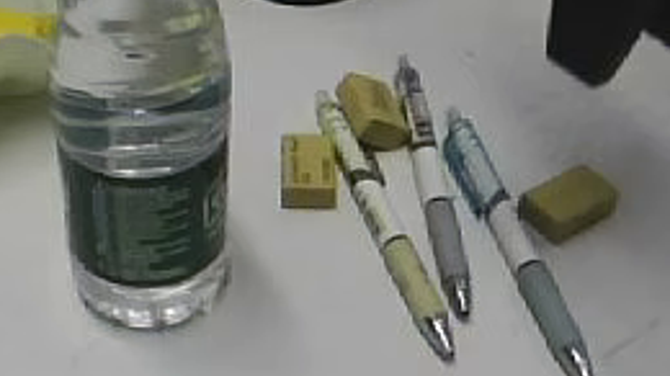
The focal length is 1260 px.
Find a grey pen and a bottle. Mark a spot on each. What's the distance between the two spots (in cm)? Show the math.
Grey pen: pixel (462, 145), depth ≈ 50.9 cm
Bottle: pixel (143, 68), depth ≈ 37.1 cm
Offset across the image ≈ 12.3 cm
Depth offset = 50.9 - 37.1 = 13.8 cm
Distance = √(offset across the image² + depth offset²) = √(12.3² + 13.8²) = 18.5 cm
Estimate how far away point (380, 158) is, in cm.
51.5
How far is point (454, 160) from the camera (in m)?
0.510
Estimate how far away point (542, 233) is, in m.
0.487
